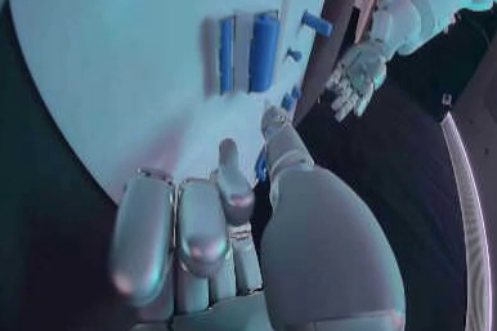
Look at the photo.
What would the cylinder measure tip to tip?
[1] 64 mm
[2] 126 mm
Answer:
[1] 64 mm
